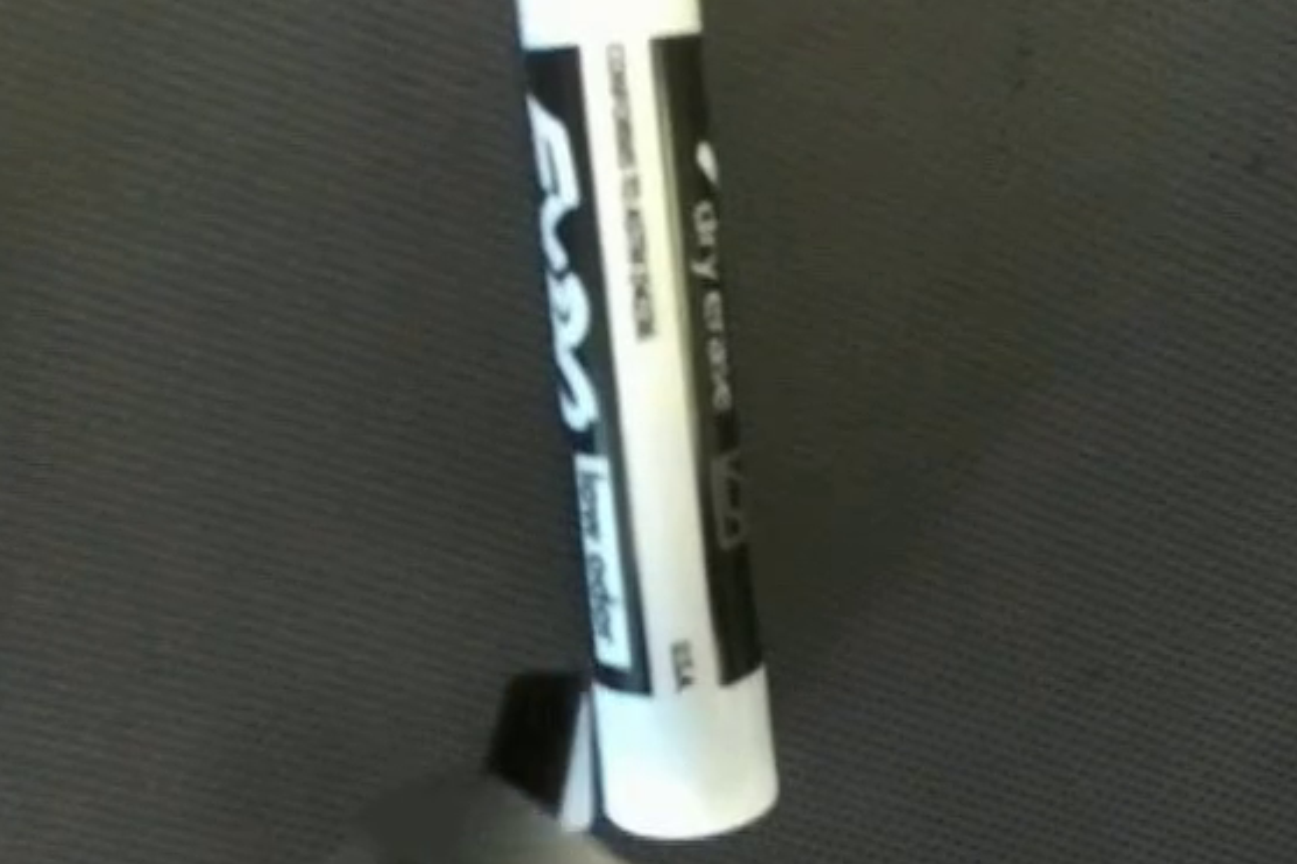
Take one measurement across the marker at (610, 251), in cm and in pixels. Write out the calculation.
Actual size ≈ 1.7 cm
Edges: (540, 259), (720, 241)
Size in pixels = √((720 − 540)² + (259 − 241)²) = 181 px
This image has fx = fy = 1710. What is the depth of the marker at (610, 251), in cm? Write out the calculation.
Depth = focal length × actual size ÷ size in pixels = 1710 × 1.7 ÷ 181 = 16.1 cm
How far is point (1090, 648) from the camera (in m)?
0.20
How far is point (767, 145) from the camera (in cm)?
17.7
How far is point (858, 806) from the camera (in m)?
0.20
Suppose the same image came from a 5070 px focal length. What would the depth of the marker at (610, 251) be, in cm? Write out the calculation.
Depth = focal length × actual size ÷ size in pixels = 5070 × 1.7 ÷ 181 = 47.6 cm
